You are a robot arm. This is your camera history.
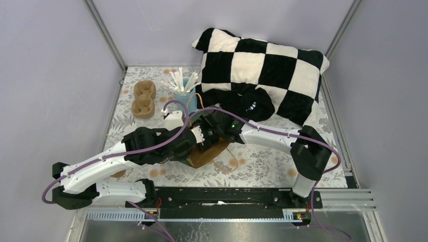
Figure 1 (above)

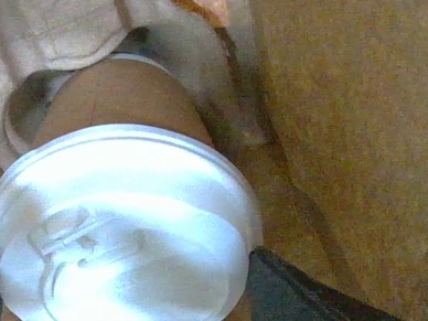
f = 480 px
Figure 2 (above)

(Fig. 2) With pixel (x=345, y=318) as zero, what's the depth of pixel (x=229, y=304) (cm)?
5.4 centimetres.
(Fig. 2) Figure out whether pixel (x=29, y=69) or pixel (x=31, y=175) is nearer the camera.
Pixel (x=31, y=175).
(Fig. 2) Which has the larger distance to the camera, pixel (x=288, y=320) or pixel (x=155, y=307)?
Pixel (x=155, y=307).
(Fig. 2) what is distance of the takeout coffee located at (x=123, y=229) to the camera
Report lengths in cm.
12.7 centimetres.
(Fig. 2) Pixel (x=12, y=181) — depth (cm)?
12.6 centimetres.
